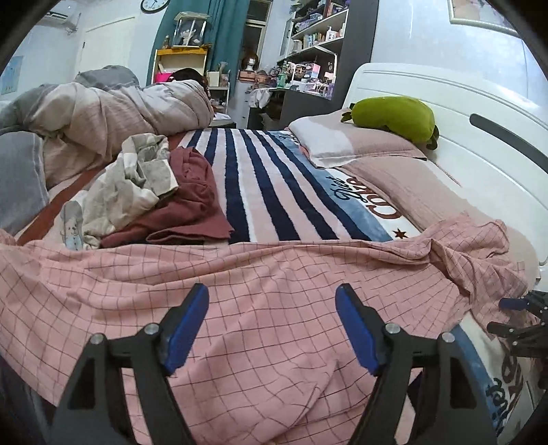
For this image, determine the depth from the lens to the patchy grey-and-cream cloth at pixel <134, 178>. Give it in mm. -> 228 mm
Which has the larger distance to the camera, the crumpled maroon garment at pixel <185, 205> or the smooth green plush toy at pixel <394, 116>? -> the smooth green plush toy
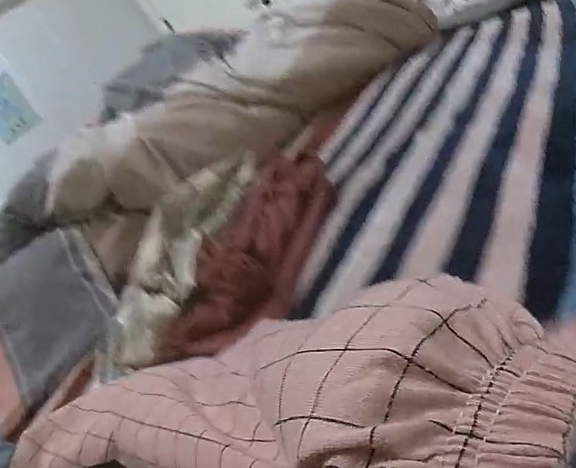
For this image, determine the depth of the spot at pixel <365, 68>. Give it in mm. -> 939 mm
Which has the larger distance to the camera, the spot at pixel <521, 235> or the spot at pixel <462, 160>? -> the spot at pixel <462, 160>
